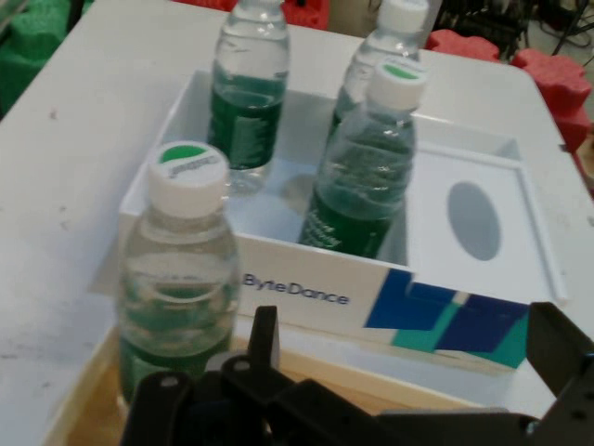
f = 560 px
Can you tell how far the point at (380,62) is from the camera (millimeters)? around 322 millimeters
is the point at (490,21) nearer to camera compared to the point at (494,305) nope
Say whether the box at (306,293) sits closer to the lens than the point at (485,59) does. yep
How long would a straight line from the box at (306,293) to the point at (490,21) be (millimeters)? around 2031 millimeters
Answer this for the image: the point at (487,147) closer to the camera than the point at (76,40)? yep
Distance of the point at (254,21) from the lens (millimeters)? around 407 millimeters
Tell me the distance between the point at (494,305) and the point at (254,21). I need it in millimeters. around 259 millimeters
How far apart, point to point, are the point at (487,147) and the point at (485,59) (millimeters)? around 458 millimeters
